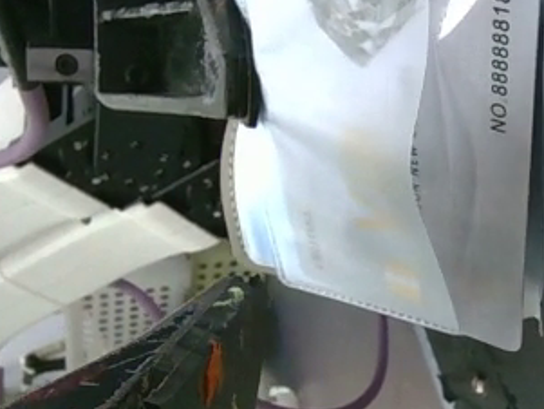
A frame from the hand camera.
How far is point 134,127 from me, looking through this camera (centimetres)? 35.2 cm
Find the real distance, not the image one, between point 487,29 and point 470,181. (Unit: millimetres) 29 mm
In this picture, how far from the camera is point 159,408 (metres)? 0.096 m
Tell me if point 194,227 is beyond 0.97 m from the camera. no
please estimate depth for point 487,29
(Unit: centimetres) 11.4 cm
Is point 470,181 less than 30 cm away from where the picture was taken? yes
